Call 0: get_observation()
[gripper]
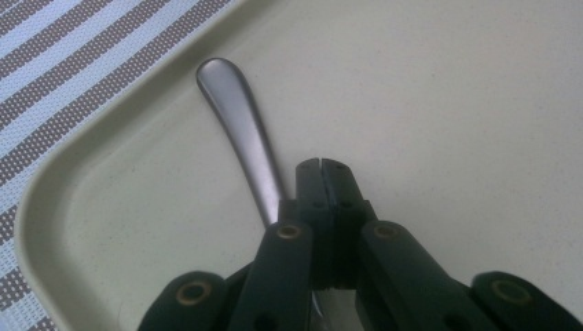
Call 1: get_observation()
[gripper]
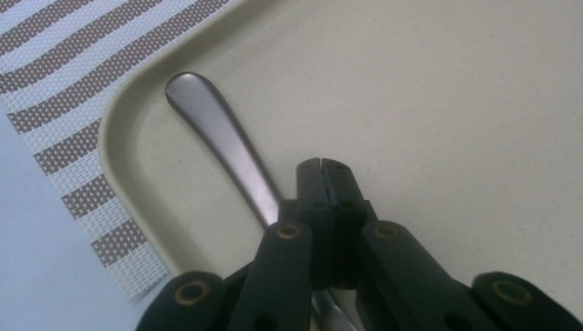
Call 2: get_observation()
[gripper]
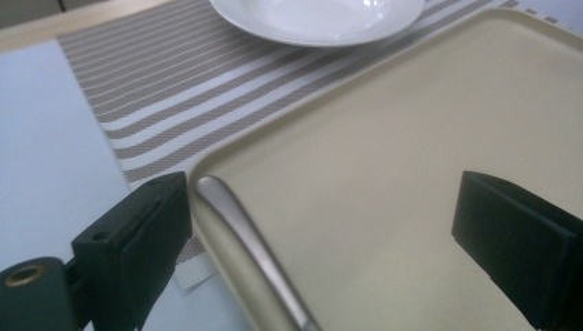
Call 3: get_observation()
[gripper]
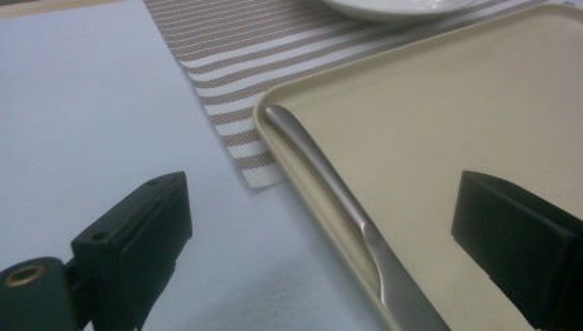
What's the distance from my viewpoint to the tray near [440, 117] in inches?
8.7
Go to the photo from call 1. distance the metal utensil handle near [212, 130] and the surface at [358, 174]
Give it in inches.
2.4
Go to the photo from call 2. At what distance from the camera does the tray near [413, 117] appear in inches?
9.2
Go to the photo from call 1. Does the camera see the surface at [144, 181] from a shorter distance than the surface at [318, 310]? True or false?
False
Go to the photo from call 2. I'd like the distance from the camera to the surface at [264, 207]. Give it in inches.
7.4
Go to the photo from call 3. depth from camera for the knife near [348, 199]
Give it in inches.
6.8
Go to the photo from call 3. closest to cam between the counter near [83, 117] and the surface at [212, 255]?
surface at [212, 255]
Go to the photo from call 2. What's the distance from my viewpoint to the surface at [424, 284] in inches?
6.5
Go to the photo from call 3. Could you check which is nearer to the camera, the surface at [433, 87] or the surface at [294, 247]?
surface at [294, 247]
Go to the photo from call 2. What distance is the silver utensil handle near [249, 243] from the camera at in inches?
6.9
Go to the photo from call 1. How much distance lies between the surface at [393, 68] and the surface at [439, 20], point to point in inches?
1.3
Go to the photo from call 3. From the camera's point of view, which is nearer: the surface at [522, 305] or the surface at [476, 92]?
surface at [522, 305]
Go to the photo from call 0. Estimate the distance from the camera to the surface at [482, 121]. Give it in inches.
4.8
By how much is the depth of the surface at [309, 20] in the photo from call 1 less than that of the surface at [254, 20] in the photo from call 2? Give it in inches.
5.5
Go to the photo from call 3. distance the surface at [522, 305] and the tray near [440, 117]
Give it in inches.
6.8
